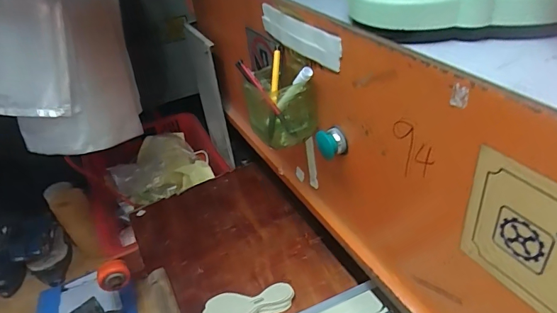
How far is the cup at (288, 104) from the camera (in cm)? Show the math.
Endpoints: (269, 67), (269, 146)
Physical size ≈ 10.7 cm
Size in the image = 146 − 67 = 79 px
Focal length ≈ 410 px
Depth = focal length × physical size ÷ size in the image = 410 × 10.7 ÷ 79 = 55.5 cm
